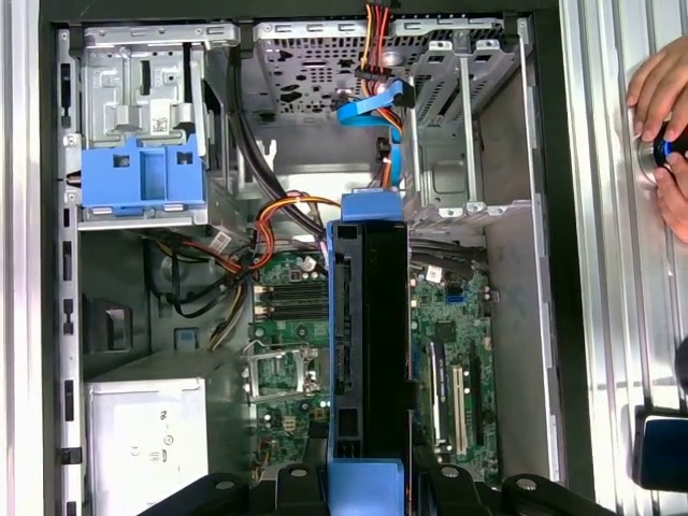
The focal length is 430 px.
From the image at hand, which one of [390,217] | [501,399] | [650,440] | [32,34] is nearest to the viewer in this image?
[390,217]

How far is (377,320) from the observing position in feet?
0.426

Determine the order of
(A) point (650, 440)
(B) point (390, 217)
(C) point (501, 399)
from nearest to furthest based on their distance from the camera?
(B) point (390, 217) < (C) point (501, 399) < (A) point (650, 440)

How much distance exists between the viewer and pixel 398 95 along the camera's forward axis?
0.252m

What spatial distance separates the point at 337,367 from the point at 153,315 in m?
0.365

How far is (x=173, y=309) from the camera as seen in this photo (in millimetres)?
439

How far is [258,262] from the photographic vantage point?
0.403m

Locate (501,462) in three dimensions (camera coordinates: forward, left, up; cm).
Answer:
(43.0, -16.0, -20.4)

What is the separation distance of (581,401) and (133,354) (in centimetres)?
36.7

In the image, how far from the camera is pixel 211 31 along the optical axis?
292 mm

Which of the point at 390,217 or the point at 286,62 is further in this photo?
the point at 286,62

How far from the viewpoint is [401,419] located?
0.420 feet

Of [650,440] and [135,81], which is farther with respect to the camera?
[650,440]

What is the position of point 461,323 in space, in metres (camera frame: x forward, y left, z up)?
(0.437, -0.121, -0.062)

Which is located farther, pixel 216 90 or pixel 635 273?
pixel 635 273

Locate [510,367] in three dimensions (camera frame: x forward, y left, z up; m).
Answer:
(0.398, -0.156, -0.098)

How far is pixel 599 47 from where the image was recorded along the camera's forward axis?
0.479m

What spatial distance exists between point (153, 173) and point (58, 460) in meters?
0.198

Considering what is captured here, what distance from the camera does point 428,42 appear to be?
307 mm

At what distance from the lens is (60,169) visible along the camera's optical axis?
283 millimetres

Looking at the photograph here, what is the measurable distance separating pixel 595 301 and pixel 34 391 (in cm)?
51.5

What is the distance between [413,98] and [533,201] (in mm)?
111

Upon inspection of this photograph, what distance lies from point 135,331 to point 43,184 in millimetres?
169
